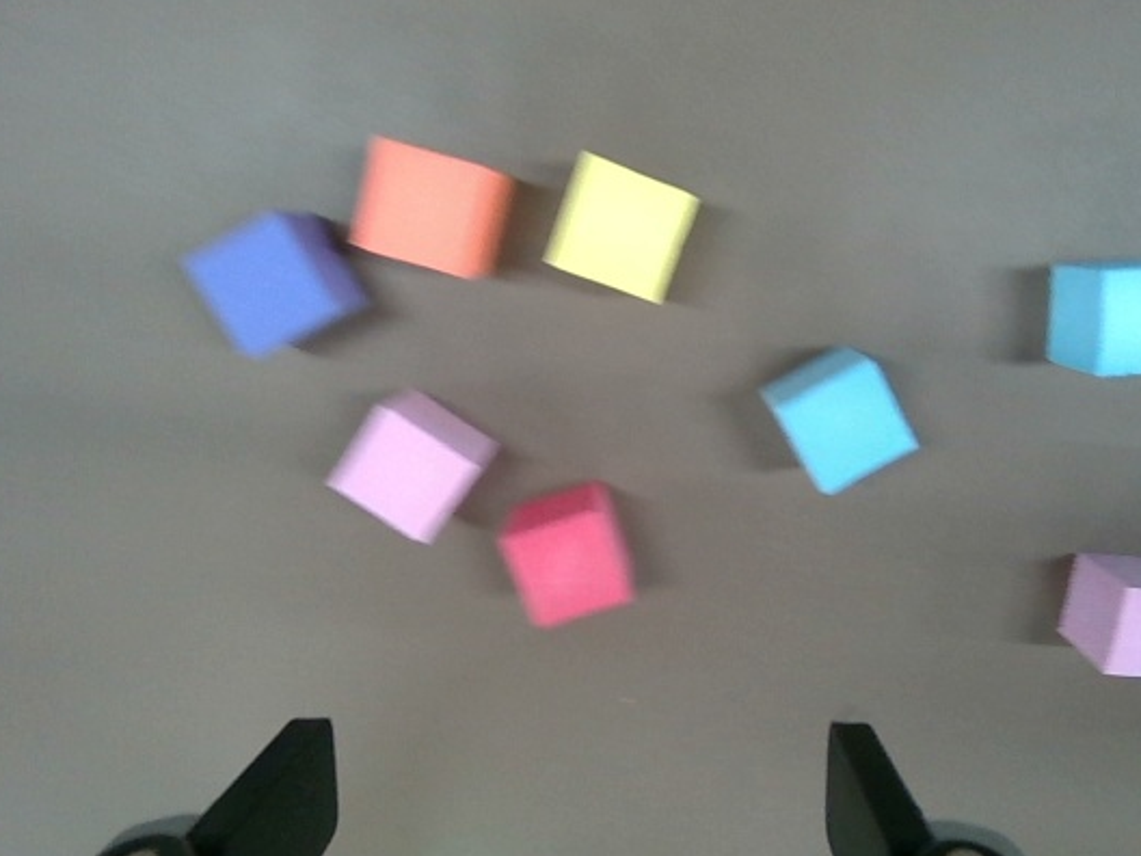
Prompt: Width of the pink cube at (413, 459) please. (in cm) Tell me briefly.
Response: Around 7.0 cm, I'd say.

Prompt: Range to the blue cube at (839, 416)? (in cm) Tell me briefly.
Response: It's roughly 48.0 cm from the lens.

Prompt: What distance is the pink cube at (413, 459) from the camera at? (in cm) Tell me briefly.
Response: Somewhere near 48.5 cm.

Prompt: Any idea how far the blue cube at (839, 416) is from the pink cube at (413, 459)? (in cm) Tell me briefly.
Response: The distance is about 24.6 cm.

